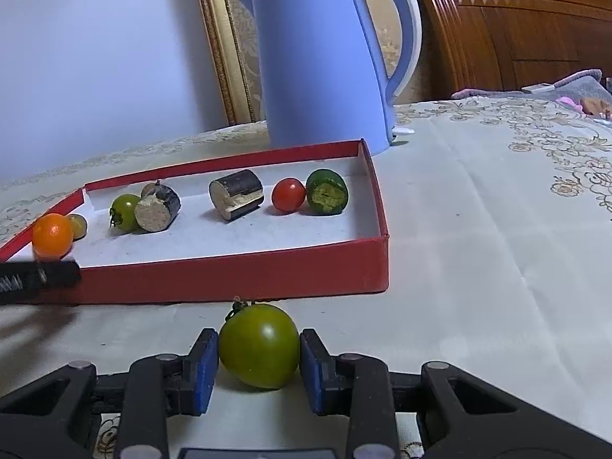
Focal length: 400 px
Which way the red tomato seen at (289, 195) moves to reach the small green tomato seen at (125, 210), left or right in the image: left.
the depth move for the orange tomato seen at (52, 235) to reach the wooden headboard seen at (554, 33), relative to the camera, is farther
Horizontal move in the image needed to bring the tray seen at (241, 280) to the orange tomato seen at (52, 235): left.
